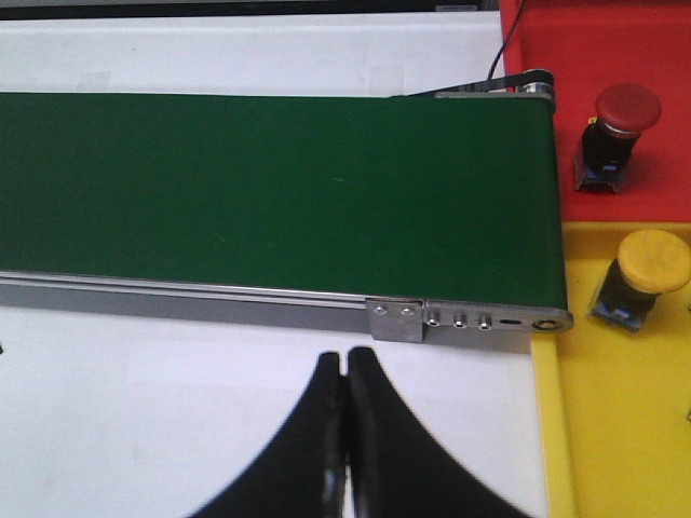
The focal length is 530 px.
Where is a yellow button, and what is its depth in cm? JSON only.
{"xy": [653, 258], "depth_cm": 29.1}
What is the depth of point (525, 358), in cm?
35.2
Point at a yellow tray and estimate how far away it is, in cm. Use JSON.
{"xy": [612, 385], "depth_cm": 33.6}
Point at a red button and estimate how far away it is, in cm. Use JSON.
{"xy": [629, 108], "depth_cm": 33.5}
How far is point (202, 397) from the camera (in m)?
0.367
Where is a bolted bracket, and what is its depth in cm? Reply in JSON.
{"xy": [394, 317], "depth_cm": 32.2}
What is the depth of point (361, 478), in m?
0.081
